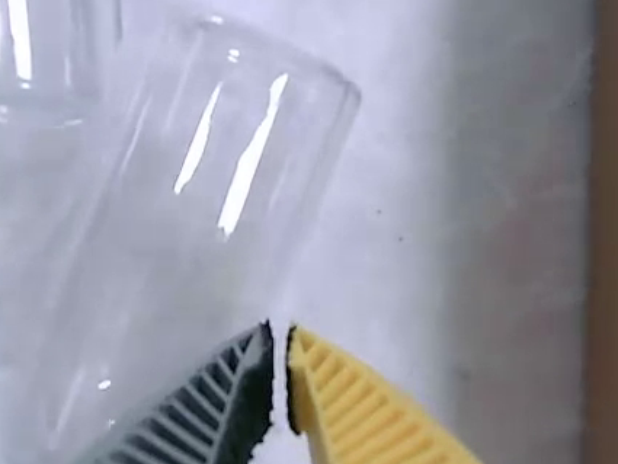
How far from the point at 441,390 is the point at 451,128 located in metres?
0.060

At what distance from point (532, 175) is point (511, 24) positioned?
3.4cm

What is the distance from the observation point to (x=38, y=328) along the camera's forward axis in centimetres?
15.2

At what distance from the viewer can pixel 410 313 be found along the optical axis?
0.150 meters

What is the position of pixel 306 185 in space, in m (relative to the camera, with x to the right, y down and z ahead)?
(-0.001, -0.011, 0.151)

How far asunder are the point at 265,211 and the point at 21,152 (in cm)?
5.6

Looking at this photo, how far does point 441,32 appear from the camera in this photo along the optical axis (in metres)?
0.149

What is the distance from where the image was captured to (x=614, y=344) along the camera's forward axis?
0.450 feet

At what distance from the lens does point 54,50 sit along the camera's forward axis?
149 millimetres

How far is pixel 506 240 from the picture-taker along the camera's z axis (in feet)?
0.491

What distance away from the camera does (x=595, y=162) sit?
0.485ft

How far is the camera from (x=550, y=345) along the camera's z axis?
0.150 meters

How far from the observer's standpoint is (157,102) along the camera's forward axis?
0.493 ft

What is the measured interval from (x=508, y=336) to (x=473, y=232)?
26mm

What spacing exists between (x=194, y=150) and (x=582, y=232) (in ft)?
0.298

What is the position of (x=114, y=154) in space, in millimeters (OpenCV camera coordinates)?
(-44, -18, 151)

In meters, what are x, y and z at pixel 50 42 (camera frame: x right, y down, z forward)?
(-0.057, -0.042, 0.149)

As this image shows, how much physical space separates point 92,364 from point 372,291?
68mm
